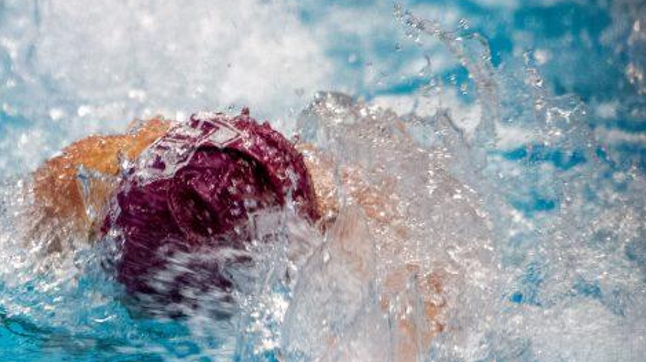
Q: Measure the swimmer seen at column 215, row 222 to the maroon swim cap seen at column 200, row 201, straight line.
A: 0.02 m.
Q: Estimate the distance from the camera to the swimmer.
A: 1.25 m.
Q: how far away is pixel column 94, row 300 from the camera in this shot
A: 1.34 m.
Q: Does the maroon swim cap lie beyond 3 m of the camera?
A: No.
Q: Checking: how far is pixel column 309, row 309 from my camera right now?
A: 1.13 m.
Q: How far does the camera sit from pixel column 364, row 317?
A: 1.11 m.
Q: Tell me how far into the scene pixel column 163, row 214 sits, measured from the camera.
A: 1.27 m.
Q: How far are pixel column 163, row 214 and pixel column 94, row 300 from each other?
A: 0.13 m.
